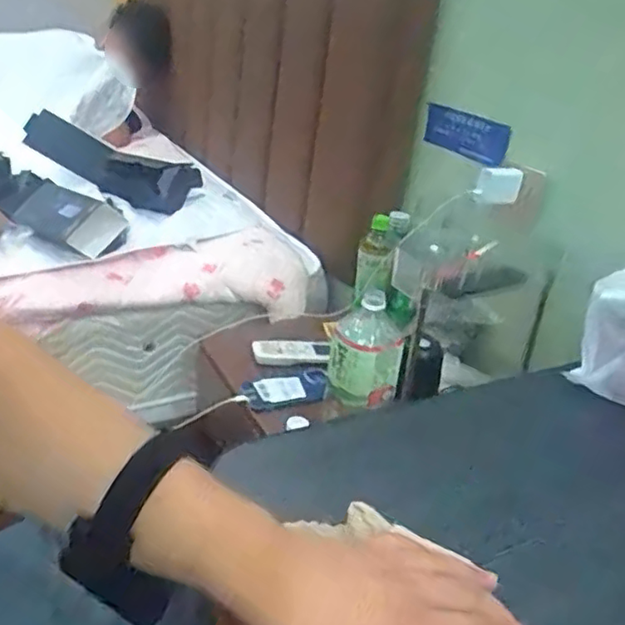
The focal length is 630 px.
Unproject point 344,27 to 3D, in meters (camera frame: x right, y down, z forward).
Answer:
(0.065, -0.581, 1.252)

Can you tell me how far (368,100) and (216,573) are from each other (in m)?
1.10

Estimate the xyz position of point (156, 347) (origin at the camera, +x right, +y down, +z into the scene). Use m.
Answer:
(-0.278, 0.061, 1.126)

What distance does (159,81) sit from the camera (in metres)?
2.01

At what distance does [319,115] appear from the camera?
1.40 m

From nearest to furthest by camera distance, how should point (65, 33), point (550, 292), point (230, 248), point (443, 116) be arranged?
point (550, 292), point (443, 116), point (230, 248), point (65, 33)

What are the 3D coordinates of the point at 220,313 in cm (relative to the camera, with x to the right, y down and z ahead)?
(-17.0, 0.1, 116.0)

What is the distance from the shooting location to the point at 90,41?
1938 mm

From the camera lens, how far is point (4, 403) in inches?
14.50

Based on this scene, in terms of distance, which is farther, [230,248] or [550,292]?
[230,248]

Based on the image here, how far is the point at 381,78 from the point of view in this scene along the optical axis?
1.21 meters

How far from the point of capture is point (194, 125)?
73.37 inches

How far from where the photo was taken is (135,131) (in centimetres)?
211.2

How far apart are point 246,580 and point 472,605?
0.14 meters

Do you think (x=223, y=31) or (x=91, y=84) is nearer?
(x=223, y=31)

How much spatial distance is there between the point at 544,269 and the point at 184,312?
60.3 cm

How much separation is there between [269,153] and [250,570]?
4.407 feet

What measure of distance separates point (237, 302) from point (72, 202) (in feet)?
1.14

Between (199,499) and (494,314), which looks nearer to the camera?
(199,499)

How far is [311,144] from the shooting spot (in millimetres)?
1448

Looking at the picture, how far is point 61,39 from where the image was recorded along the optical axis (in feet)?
6.19

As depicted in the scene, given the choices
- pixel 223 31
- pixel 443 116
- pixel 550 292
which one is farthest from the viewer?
pixel 223 31

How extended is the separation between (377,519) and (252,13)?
4.875ft
